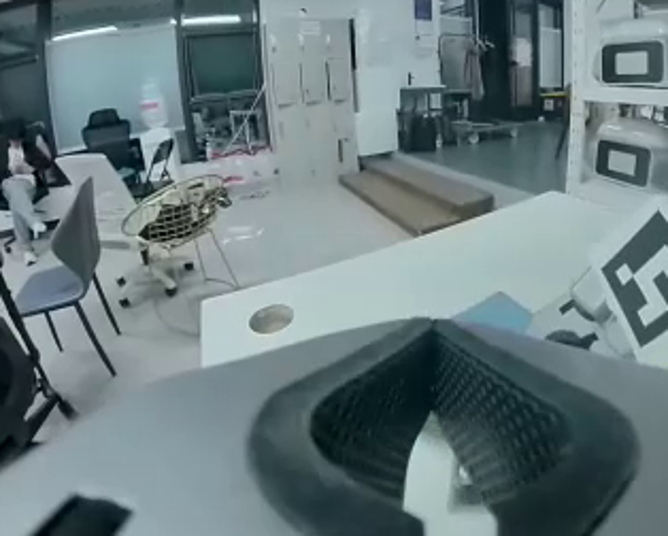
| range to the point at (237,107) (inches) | 140 |
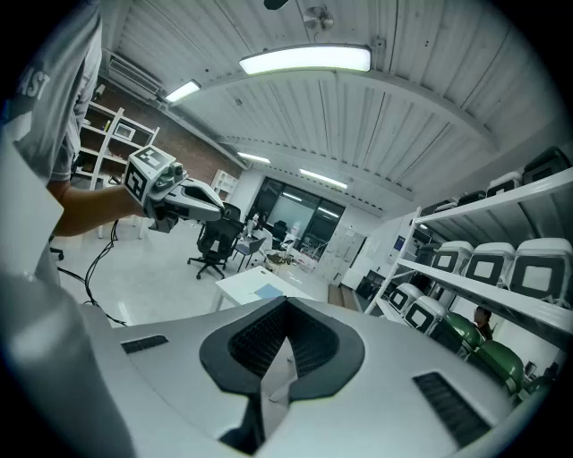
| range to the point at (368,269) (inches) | 146 |
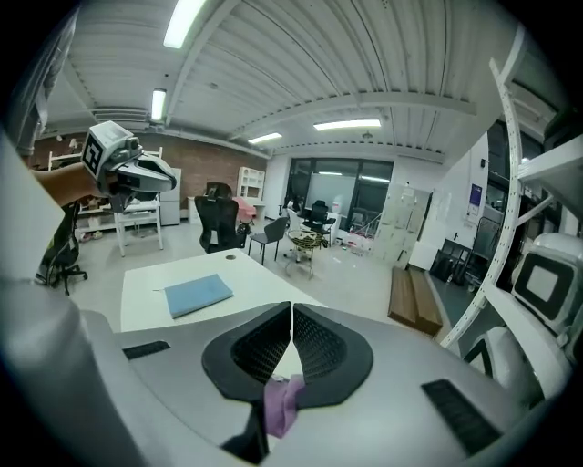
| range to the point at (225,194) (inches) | 51 |
